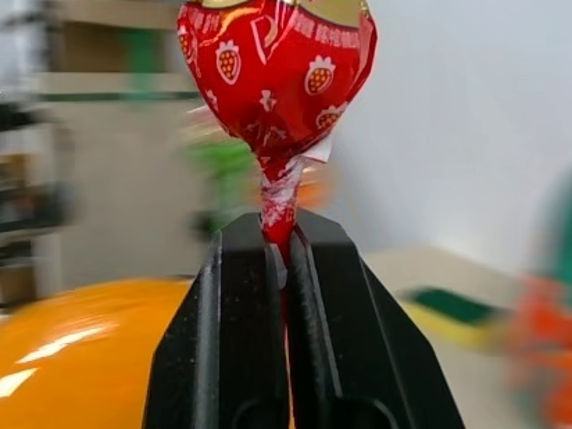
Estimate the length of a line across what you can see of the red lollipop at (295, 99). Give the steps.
Physical size ≈ 2.6 cm
Opposite edges: (225, 131), (372, 65)
Size in the image = √((372 − 225)² + (131 − 65)²) = 161 px
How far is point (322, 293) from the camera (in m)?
0.070
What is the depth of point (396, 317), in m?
0.069
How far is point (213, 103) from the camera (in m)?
0.088
